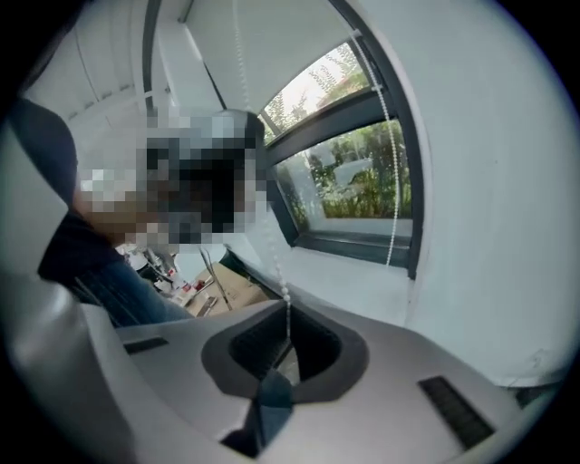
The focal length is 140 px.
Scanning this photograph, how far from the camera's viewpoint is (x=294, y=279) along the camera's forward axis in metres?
0.750

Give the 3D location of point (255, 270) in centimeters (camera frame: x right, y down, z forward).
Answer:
(-33.0, 33.0, 117.3)

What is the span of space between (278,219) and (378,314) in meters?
0.760

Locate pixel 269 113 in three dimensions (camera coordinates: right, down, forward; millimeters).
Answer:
(-143, -763, 697)

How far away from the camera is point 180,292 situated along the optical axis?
2.491 ft

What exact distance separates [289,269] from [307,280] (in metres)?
0.164

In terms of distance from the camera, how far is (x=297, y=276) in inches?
29.72

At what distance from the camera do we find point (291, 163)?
0.839m

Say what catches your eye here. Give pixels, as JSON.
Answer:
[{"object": "chain", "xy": [286, 294]}]

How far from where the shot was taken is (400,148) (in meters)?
0.404

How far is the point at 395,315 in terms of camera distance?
378 mm

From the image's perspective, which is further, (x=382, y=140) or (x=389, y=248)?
(x=389, y=248)

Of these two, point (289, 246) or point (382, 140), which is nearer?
point (382, 140)

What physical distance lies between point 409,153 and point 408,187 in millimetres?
257

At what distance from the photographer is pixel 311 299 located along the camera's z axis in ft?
2.080

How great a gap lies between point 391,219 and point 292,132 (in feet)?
2.089

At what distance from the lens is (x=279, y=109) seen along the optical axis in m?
0.644

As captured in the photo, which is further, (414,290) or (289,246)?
(289,246)
